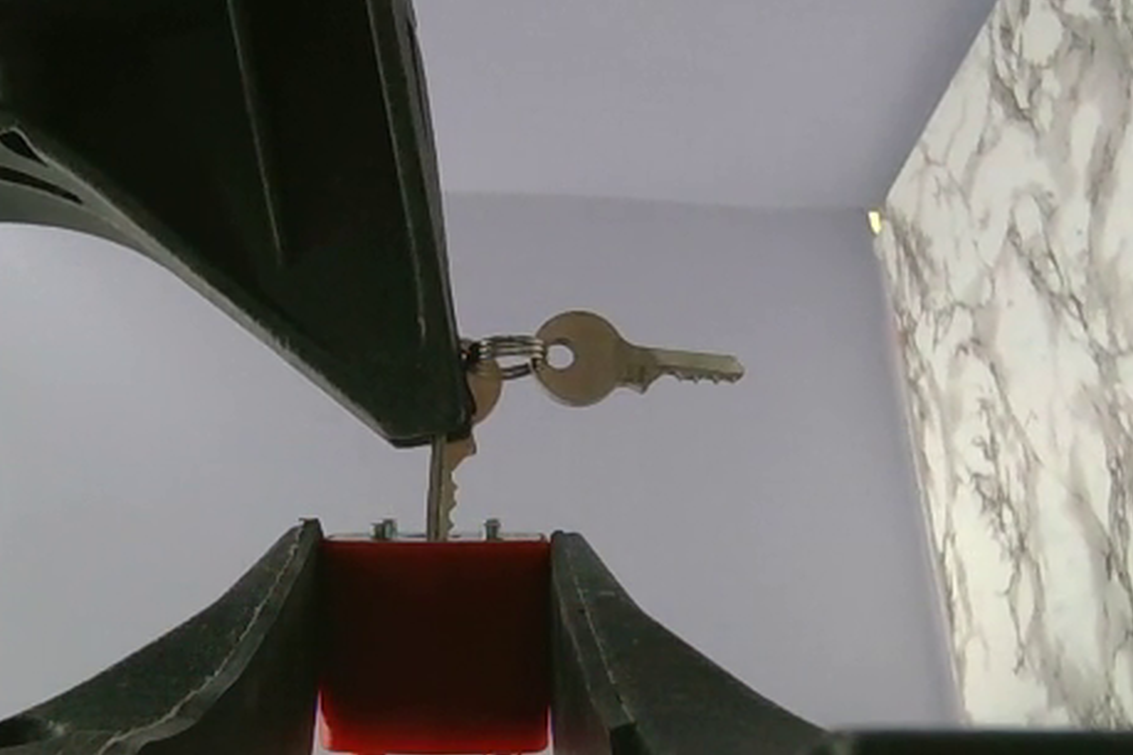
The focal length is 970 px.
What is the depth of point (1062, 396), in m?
0.61
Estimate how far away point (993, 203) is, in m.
0.71
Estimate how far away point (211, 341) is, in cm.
85.0
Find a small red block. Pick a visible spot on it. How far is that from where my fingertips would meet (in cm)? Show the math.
Where the fingertips would meet: pixel (441, 558), depth ≈ 14.9 cm
Small red block: pixel (435, 657), depth ≈ 13.6 cm
Ahead = object depth − fingertip depth = 13.6 − 14.9 = -1.3 cm
Right of the fingertips ≈ 0.0 cm
Down from the fingertips ≈ 1.2 cm
Total distance = √(ahead² + right² + down²) = √((-1.3)² + 0.0² + 1.2²) = 1.8 cm
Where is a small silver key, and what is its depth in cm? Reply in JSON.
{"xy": [605, 363], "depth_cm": 15.5}
